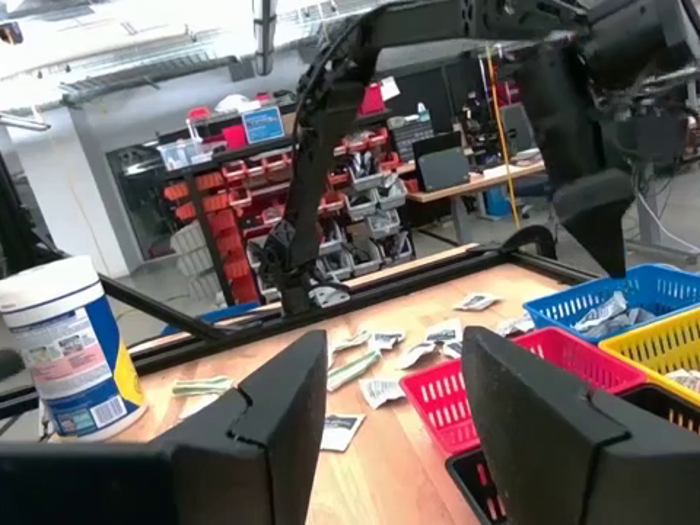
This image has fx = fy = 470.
Question: What distance is the point at (201,486) from the camera at in m?
Answer: 0.04

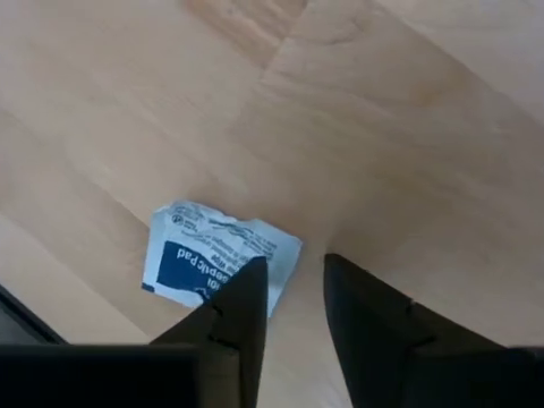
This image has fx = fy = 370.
Question: What distance is the point at (5,237) from the camera at in m?
Answer: 0.12

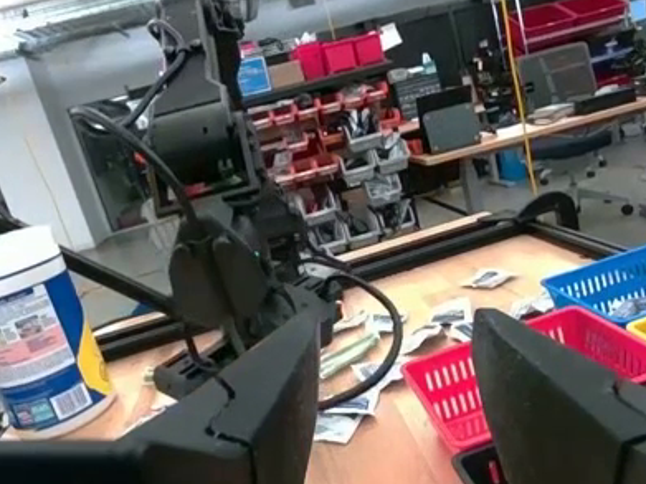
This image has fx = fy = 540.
Question: What distance is the point at (441,398) from the camera at in m?
Answer: 0.40

